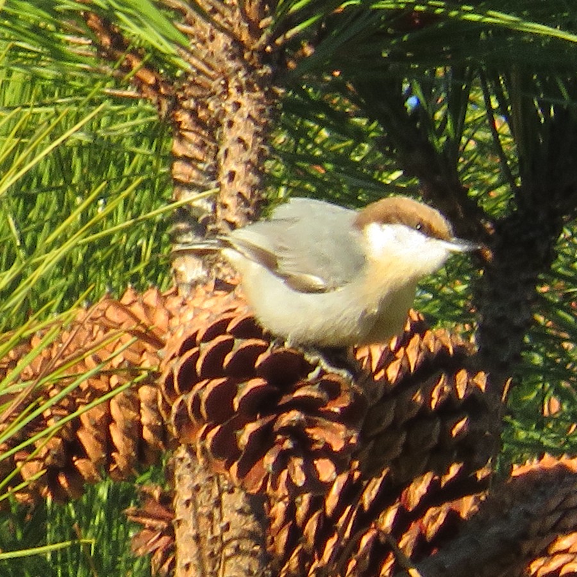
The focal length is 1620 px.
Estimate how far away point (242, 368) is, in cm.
45.1
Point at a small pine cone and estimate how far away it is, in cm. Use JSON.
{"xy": [258, 404], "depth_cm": 45.0}
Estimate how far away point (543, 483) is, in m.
0.480
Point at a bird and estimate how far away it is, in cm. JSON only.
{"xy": [338, 268], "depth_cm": 59.4}
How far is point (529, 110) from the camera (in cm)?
53.2
